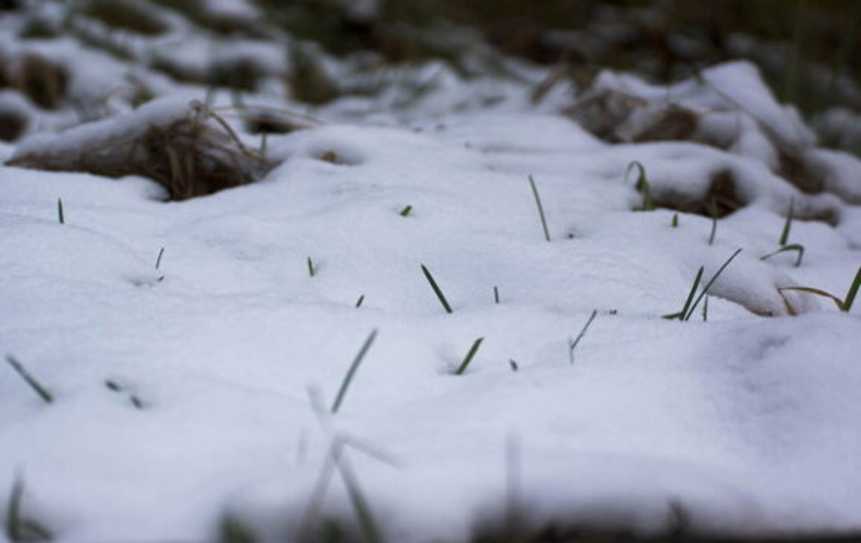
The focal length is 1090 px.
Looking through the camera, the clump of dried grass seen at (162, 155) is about 0.737m away.
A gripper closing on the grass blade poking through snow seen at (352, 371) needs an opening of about 0.003m.
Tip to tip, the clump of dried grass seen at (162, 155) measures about 0.176m.
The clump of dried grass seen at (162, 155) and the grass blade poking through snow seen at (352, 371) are 0.332m apart.
